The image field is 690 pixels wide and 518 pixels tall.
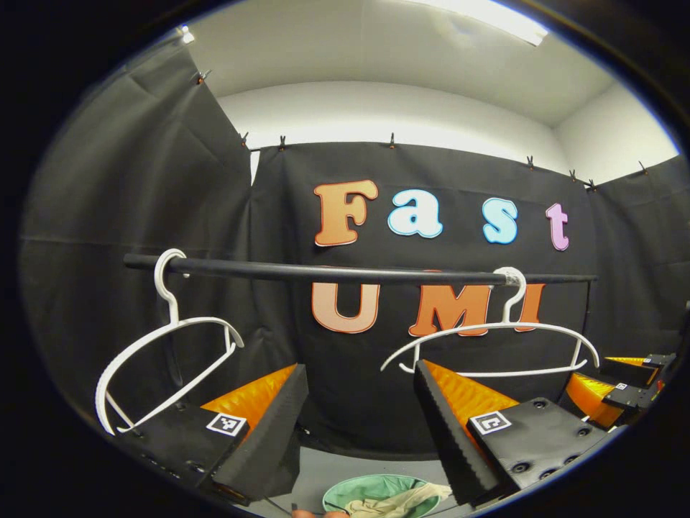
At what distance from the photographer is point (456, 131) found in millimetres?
1035

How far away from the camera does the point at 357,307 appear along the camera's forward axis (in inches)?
36.82

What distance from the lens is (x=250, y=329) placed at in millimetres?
916

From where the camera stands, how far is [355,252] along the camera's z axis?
3.194 feet

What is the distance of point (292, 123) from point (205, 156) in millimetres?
744

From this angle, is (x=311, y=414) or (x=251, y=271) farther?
(x=311, y=414)

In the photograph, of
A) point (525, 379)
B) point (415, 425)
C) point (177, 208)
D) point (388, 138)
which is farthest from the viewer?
point (388, 138)

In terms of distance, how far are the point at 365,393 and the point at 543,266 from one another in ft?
3.579

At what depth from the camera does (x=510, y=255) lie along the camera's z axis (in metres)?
0.842

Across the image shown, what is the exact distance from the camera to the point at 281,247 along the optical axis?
1.066 metres

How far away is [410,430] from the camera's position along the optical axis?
838 mm

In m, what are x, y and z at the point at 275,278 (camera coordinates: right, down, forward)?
(-0.071, 0.022, 0.228)

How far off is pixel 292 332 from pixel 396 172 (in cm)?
99.2

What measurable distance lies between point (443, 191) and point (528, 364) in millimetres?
1053

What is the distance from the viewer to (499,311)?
32.06 inches

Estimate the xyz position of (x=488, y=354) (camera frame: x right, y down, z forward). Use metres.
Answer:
(0.636, 0.487, 0.801)

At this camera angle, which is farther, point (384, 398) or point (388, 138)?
point (388, 138)
